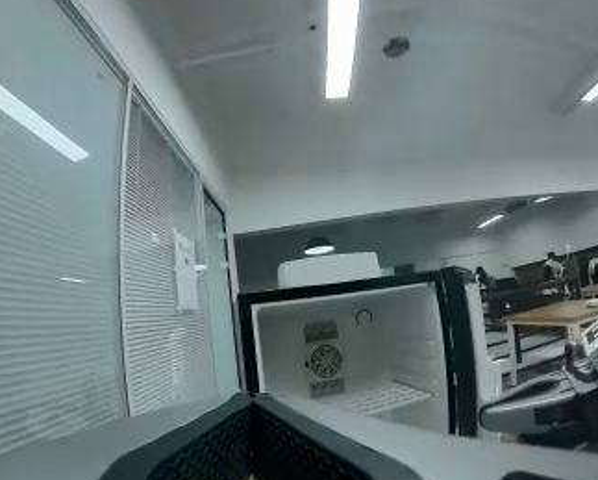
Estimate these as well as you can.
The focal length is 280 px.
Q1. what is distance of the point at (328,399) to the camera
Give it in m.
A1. Roughly 0.643 metres.

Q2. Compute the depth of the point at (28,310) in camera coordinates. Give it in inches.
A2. I'd say 19.2 inches.

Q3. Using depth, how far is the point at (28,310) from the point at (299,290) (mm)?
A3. Around 673 millimetres.

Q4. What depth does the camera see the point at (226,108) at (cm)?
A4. Approximately 286.3 centimetres.

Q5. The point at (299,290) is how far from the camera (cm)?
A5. 49.2 centimetres.

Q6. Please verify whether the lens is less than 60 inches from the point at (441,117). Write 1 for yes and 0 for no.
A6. 0

